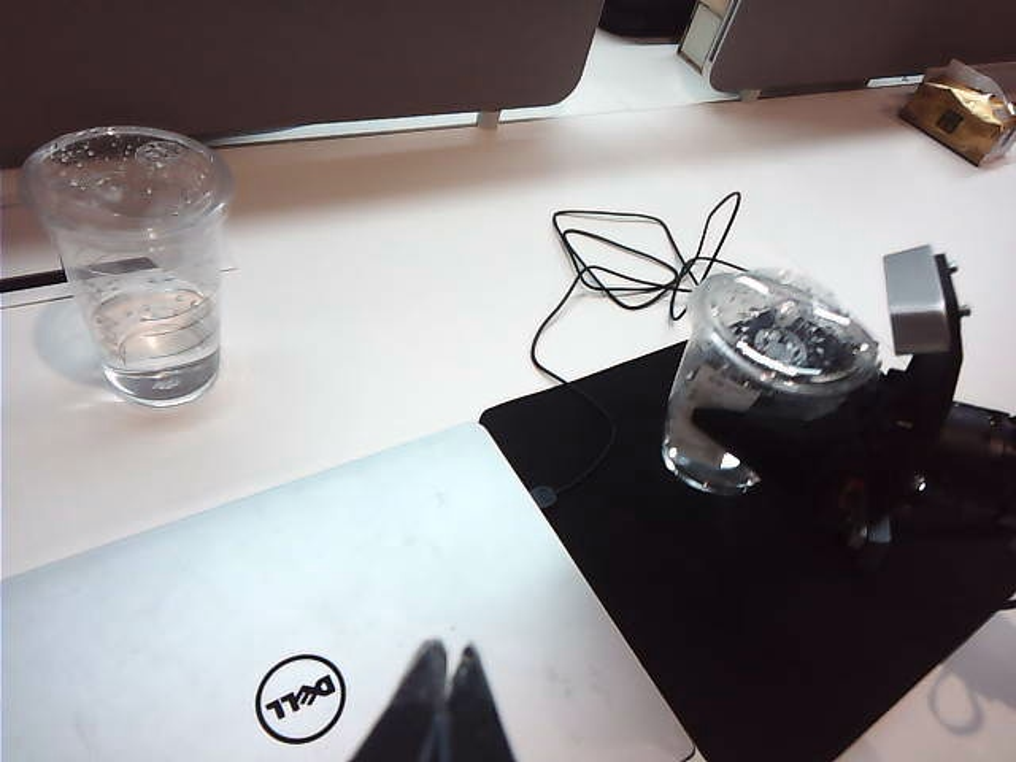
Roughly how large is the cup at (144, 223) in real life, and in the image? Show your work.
Actual size ≈ 15.6 cm
Opposite edges: (100, 127), (215, 378)
Size in the image = √((215 − 100)² + (378 − 127)²) = 276 px
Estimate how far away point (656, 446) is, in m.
0.513
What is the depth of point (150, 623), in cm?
34.7
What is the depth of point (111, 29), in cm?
51.1
